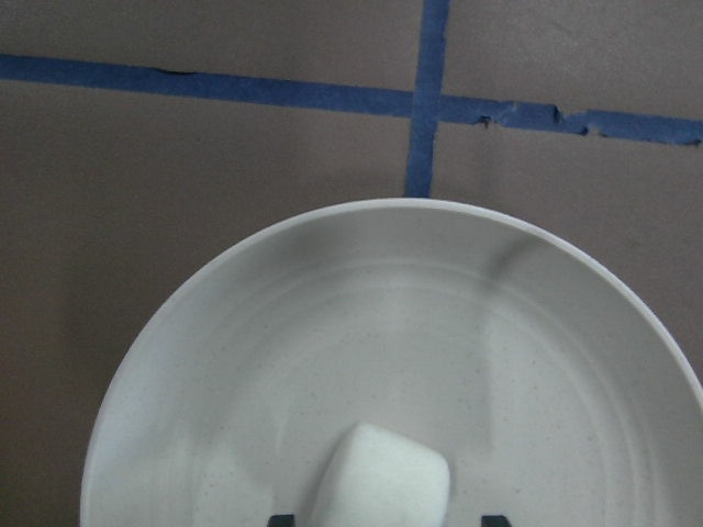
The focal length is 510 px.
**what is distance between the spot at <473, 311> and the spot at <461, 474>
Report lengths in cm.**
About 5.7 centimeters.

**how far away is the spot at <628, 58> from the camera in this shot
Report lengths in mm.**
About 184 millimeters.

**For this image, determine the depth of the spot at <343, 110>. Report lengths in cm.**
About 18.8 centimeters.

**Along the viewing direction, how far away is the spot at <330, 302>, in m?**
About 0.180 meters.

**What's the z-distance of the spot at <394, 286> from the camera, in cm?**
About 17.9 centimeters.

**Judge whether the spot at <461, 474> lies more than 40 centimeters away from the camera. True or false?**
False.

